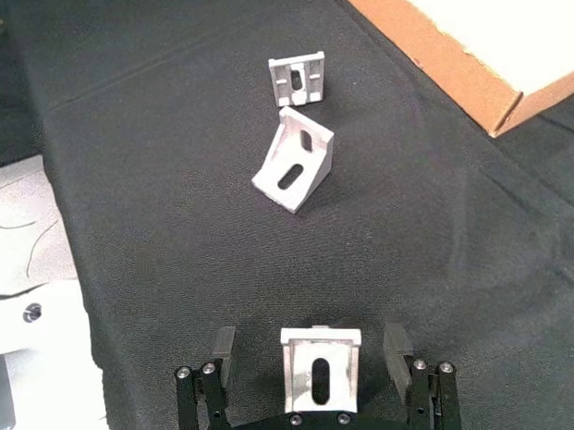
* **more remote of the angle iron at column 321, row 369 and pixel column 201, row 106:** pixel column 201, row 106
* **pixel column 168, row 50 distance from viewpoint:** 12.0 inches
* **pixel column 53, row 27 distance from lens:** 12.9 inches
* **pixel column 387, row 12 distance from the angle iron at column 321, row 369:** 10.1 inches
